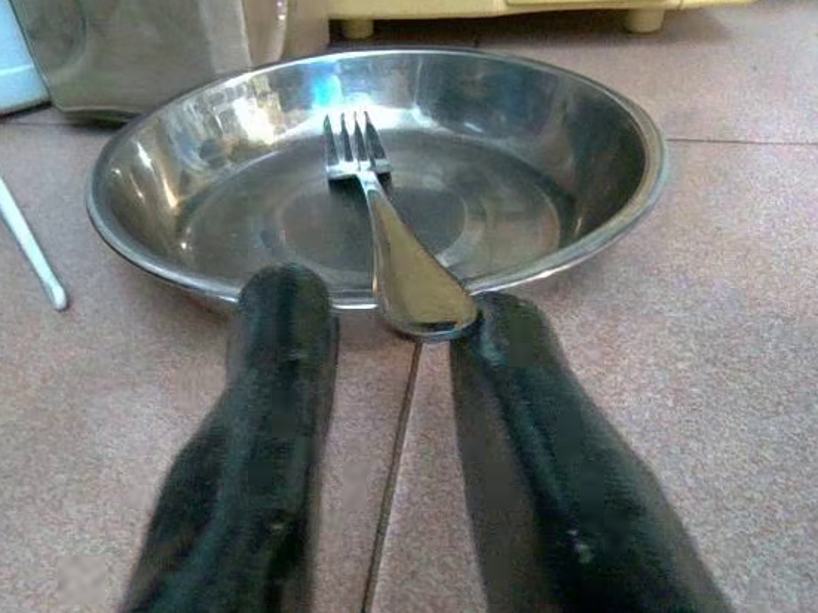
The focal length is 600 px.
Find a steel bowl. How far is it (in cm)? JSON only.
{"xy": [149, 162], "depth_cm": 19.1}
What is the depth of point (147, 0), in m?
0.224
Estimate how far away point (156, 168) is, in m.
0.193
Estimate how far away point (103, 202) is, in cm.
15.8
